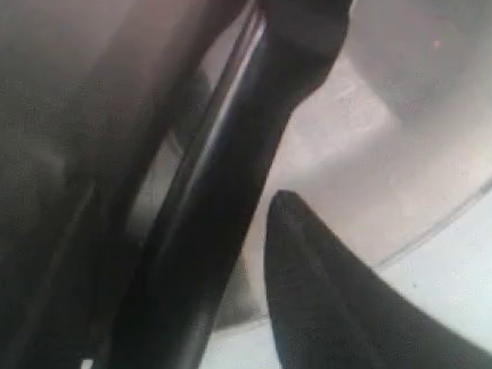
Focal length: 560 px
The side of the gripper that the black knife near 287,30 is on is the right.
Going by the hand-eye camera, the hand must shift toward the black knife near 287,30 up.
